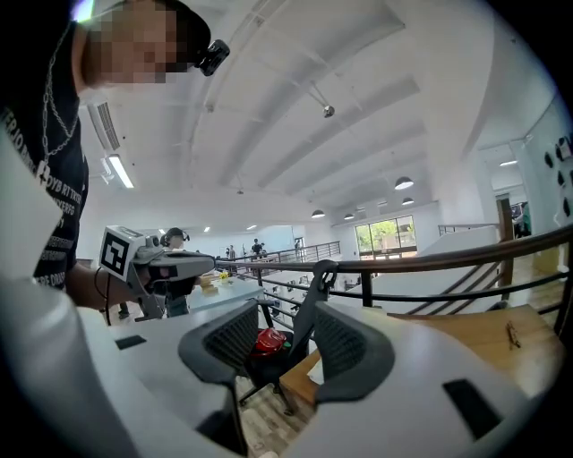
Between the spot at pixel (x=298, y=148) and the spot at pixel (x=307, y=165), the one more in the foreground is the spot at pixel (x=298, y=148).
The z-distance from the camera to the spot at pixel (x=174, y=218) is 11.4 ft.
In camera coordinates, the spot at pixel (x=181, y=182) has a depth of 10.4 ft.
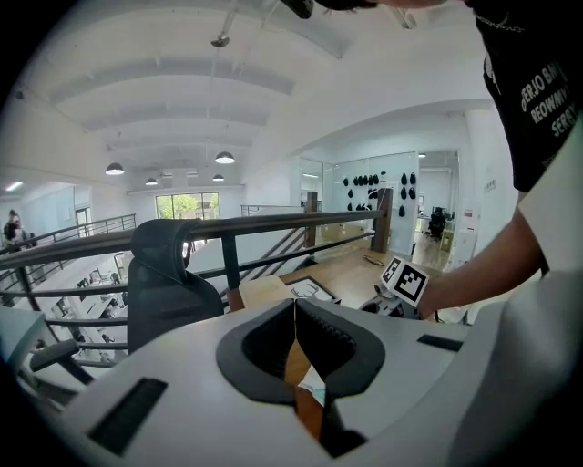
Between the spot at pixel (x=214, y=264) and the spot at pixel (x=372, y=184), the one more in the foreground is the spot at pixel (x=214, y=264).
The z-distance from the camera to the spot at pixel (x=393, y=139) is 7.1 ft.
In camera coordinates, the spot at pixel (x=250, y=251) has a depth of 6.6 ft.
